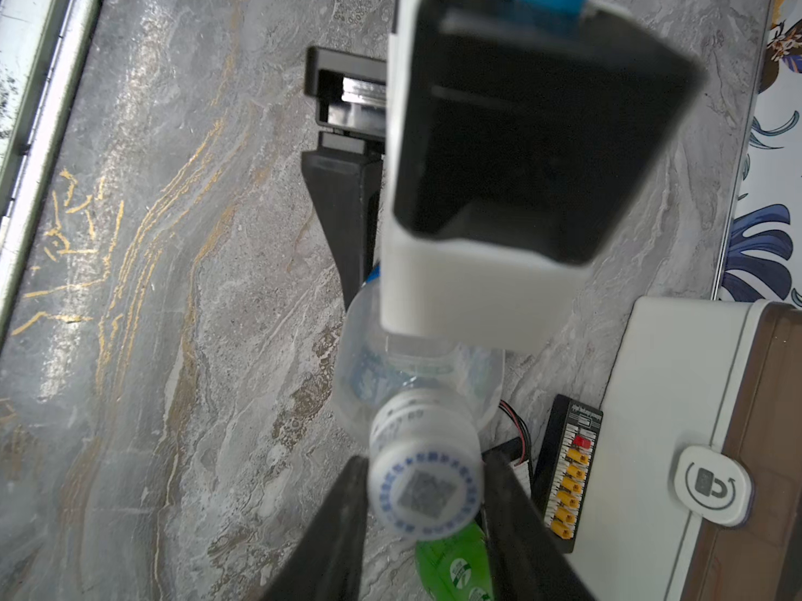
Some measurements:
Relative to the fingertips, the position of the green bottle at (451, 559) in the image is lower.
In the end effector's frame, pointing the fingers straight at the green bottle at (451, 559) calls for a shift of 17mm right and 252mm down.
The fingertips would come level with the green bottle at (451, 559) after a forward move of 110mm.
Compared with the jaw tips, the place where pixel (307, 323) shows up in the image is higher.
